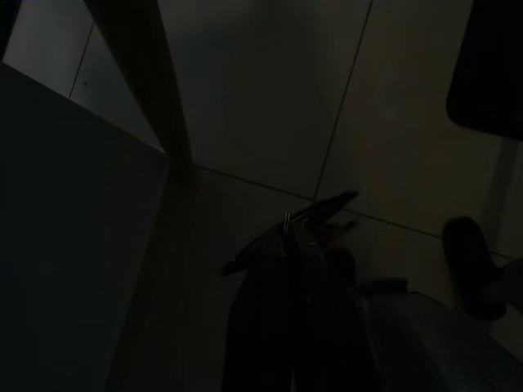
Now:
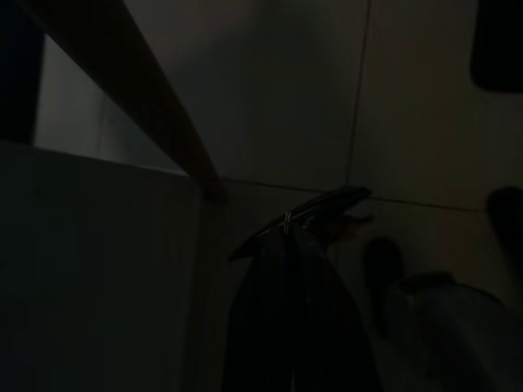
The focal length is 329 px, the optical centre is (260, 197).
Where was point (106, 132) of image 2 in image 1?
[79, 95]
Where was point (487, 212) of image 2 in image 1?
[442, 238]
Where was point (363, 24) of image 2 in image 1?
[356, 40]
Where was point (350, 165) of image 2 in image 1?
[323, 172]
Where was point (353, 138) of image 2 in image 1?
[330, 146]
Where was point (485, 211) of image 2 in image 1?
[440, 236]
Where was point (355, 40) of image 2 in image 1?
[347, 54]
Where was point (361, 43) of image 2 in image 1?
[352, 58]
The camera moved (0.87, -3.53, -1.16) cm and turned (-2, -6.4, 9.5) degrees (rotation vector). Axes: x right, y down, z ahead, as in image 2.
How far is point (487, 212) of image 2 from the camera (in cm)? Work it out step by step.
Same point in image 1: (442, 238)
Lens distortion: small
Corrected for the turn = (442, 238) rotated by (2, 6.4, -9.5) degrees = (497, 193)
Shift in y = 193 - 212 = -19 px
Pixels from centre = 193 - 197 = -4 px
Depth = (focal length * move down - pixels from centre * move ahead) / shift = (329 * (-3.53) - (-4) * (-1.16)) / (-19) = (-1161.37 - 4.64) / (-19) = -1166.01 / (-19) = 61.4 cm
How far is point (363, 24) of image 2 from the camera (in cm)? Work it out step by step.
Same point in image 1: (356, 40)
Lens distortion: small
Corrected for the turn = (356, 40) rotated by (2, 6.4, -9.5) degrees = (369, 2)
Shift in y = 2 - 24 = -22 px
Pixels from centre = 2 - 197 = -195 px
Depth = (focal length * move down - pixels from centre * move ahead) / shift = (329 * (-3.53) - (-195) * (-1.16)) / (-22) = (-1161.37 - 226.2) / (-22) = -1387.57 / (-22) = 63.1 cm
